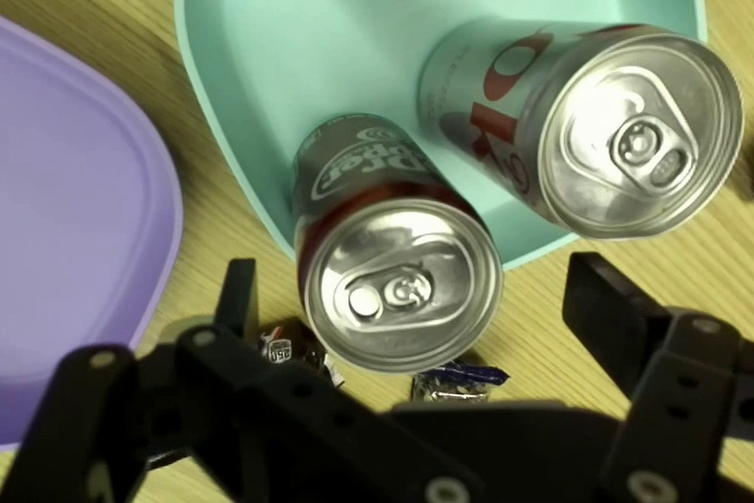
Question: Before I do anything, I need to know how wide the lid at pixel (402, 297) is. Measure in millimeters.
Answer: 51mm

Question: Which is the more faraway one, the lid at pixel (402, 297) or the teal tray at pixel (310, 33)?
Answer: The teal tray

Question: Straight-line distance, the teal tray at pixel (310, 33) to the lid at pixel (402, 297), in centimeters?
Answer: 12.6cm

